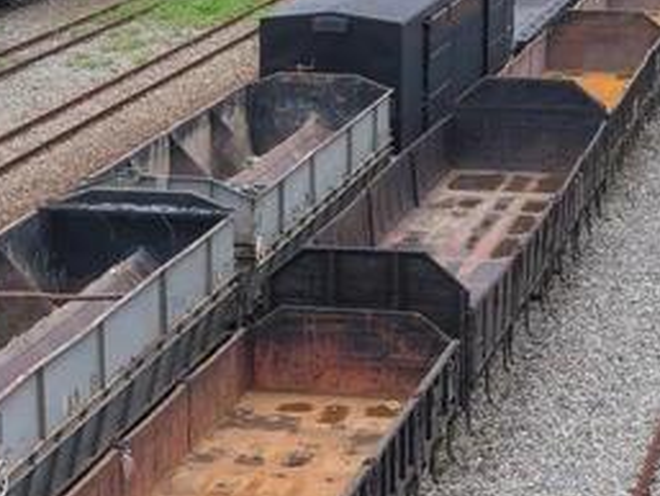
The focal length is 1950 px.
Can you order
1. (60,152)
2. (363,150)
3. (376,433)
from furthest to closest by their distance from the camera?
(60,152) → (363,150) → (376,433)

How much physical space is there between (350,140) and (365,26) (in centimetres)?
205

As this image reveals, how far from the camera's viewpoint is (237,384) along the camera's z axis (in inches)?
665

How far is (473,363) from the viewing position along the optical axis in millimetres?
17298

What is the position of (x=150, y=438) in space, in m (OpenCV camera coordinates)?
(-1.36, 1.44, 14.92)

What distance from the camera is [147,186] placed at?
59.7 ft

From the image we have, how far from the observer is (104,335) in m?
15.2

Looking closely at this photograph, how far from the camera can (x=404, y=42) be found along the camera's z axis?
2277cm

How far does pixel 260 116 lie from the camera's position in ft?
74.9

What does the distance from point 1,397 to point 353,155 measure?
8.64 m

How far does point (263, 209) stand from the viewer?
1861 cm

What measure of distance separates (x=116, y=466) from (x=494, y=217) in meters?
9.08

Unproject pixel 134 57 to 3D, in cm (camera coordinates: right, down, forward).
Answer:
(-331, -322, 3326)

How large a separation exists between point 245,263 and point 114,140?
9745 mm

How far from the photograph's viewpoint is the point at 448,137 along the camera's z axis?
79.6 ft

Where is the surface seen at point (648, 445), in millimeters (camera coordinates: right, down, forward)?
(2832, 1760, 17328)

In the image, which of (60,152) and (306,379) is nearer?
(306,379)

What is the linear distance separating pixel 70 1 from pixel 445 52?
609 inches

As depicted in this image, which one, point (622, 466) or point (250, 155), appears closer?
point (622, 466)

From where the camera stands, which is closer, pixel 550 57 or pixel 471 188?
pixel 471 188

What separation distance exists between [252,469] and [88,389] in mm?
1491

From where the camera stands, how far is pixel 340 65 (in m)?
23.0

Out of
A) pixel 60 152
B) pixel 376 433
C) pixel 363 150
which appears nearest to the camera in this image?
pixel 376 433
